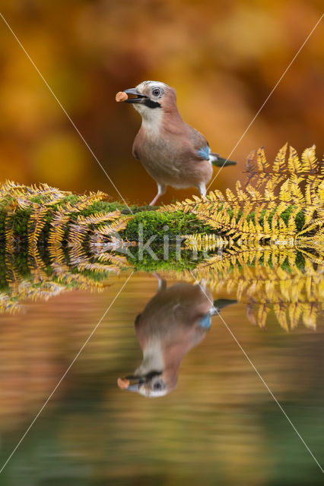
The distance between the camera and the jay bird located at (x=169, y=140) comes out to 1.43 m.
